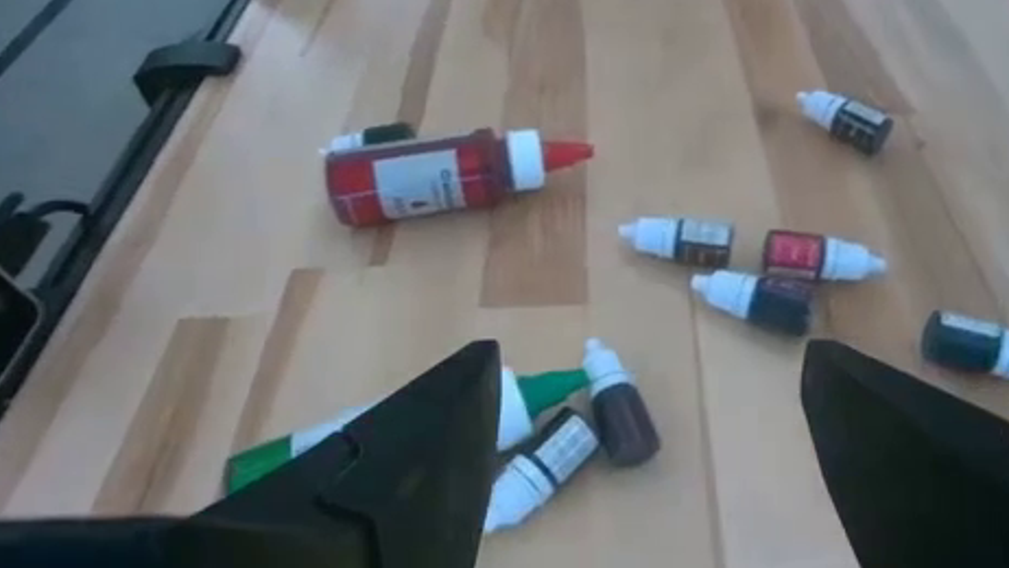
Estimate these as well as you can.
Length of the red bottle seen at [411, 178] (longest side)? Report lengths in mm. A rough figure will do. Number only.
120

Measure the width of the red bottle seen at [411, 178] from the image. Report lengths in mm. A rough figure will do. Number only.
31

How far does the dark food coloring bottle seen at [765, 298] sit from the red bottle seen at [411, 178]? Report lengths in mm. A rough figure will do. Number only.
160

